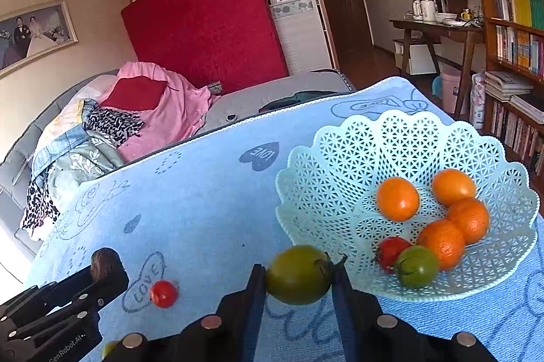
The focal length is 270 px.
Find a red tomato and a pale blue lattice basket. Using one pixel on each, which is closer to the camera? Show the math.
Red tomato: pixel (389, 250), depth: about 17.8 cm
Pale blue lattice basket: pixel (329, 182), depth: about 25.5 cm
Comparison: 17.8 < 25.5
Closer to the camera: red tomato
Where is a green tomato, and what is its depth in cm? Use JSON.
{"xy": [415, 267], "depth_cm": 14.9}
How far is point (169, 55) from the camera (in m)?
2.566
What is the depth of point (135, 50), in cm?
249.0
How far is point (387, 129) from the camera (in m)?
0.268
